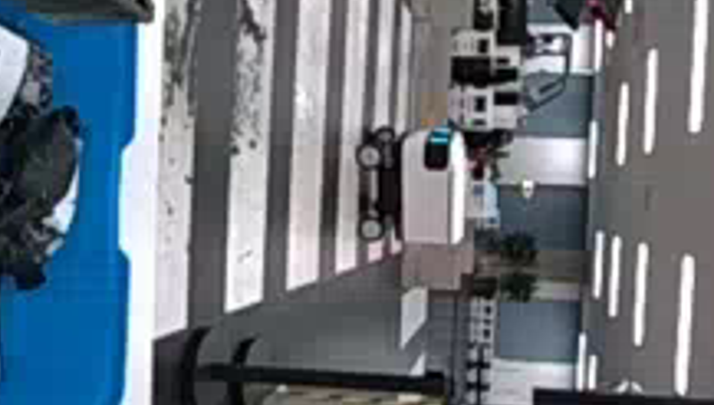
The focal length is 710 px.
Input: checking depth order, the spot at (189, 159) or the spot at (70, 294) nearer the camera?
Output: the spot at (70, 294)
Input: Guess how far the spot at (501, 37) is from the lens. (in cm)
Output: ~931 cm
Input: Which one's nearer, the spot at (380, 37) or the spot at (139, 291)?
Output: the spot at (139, 291)
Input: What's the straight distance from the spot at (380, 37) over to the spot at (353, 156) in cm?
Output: ~109 cm
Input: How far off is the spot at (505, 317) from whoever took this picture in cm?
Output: ~931 cm
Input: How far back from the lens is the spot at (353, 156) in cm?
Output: ~474 cm
